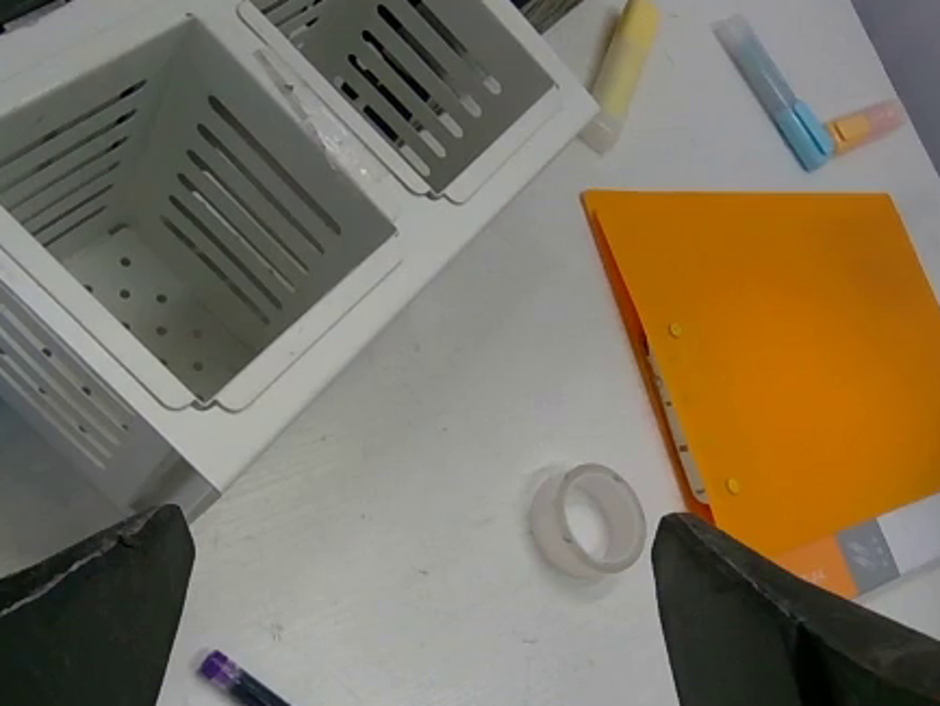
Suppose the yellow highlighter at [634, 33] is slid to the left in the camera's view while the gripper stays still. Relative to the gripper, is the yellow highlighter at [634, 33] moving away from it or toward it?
toward it
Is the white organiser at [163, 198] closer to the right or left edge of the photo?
left
